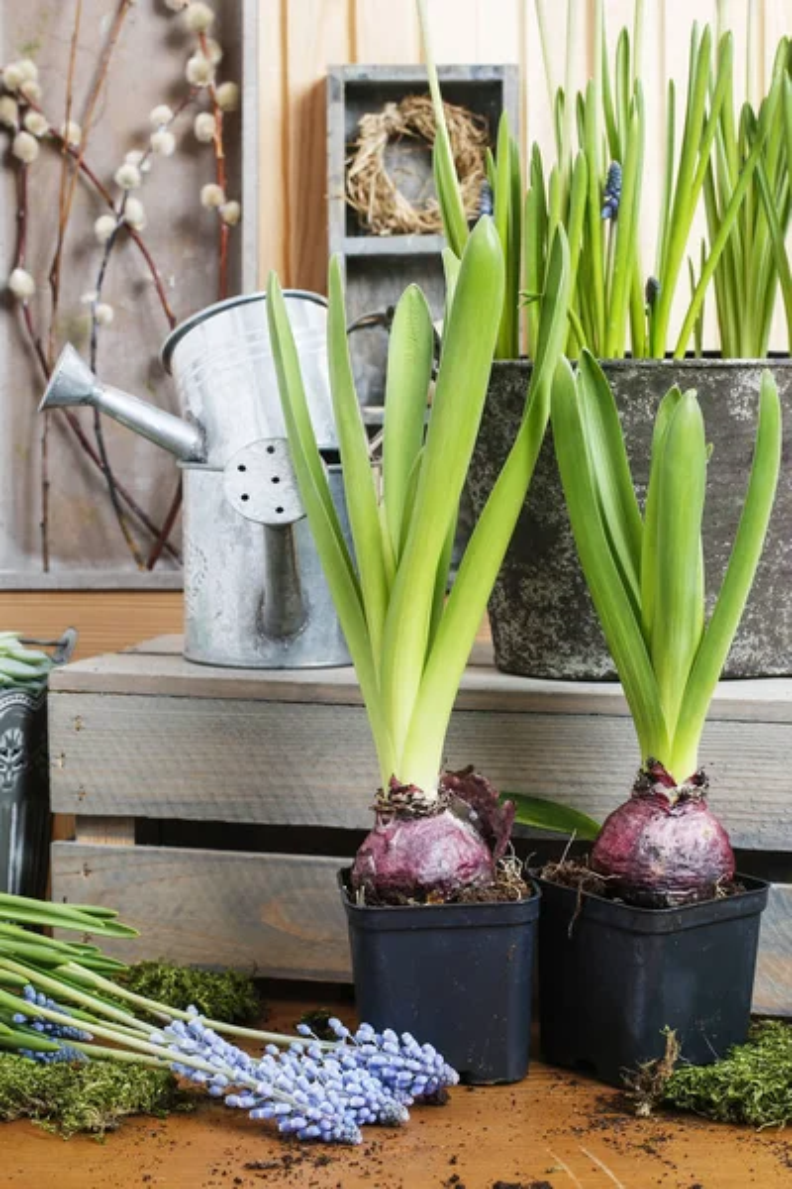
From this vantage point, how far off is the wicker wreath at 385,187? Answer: 1592 mm
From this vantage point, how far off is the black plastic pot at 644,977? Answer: 979 mm
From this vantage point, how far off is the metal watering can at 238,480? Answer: 1158 mm
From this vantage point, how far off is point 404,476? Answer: 1028 mm
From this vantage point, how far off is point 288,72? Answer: 1624 mm
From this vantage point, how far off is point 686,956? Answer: 979 mm
